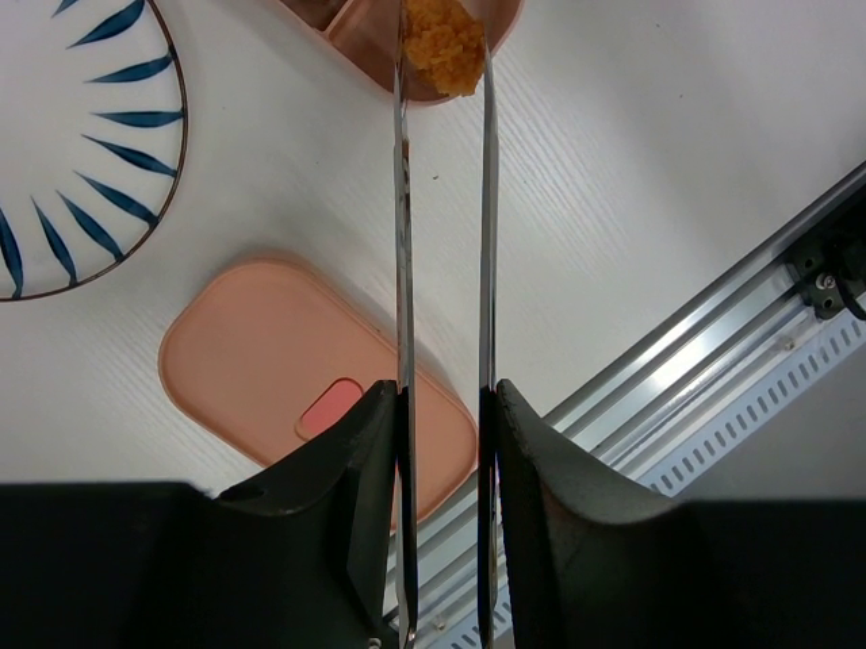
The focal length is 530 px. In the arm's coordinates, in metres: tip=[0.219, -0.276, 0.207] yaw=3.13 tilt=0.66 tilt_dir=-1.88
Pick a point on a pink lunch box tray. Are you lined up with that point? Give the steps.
Pink lunch box tray: at (504, 25)
Spot straight below the gripper: (379, 281)
Offset right in the picture ≈ 0.068 m
Offset up in the picture ≈ 0.141 m
Picture right, in the arm's axes = (cos(yaw), sin(yaw)) = (cos(3.13), sin(3.13)) = (-1.000, 0.012)
Picture up, in the arm's axes = (-sin(yaw), cos(yaw)) = (-0.012, -1.000)
Move = offset right × picture right + offset up × picture up = 0.068 × (-1.000, 0.012) + 0.141 × (-0.012, -1.000) = (-0.070, -0.140) m
Target = tip + move = (0.219, -0.276) + (-0.070, -0.140) = (0.149, -0.416) m
Distance to move = √((-0.070)² + (-0.140)²) = 0.157 m
Lined up (within 0.02 m)? 0.157 ≥ 0.02, so no
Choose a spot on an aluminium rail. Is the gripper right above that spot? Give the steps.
Aluminium rail: at (704, 352)
Spot straight below the gripper: (379, 281)
Offset right in the picture ≈ 0.245 m
Offset up in the picture ≈ -0.066 m
Picture right, in the arm's axes = (cos(yaw), sin(yaw)) = (cos(3.13), sin(3.13)) = (-1.000, 0.012)
Picture up, in the arm's axes = (-sin(yaw), cos(yaw)) = (-0.012, -1.000)
Move = offset right × picture right + offset up × picture up = 0.245 × (-1.000, 0.012) + (-0.066) × (-0.012, -1.000) = (-0.244, 0.069) m
Target = tip + move = (0.219, -0.276) + (-0.244, 0.069) = (-0.025, -0.207) m
Distance to move = √((-0.244)² + 0.069²) = 0.254 m
Lined up (within 0.02 m)? 0.254 ≥ 0.02, so no
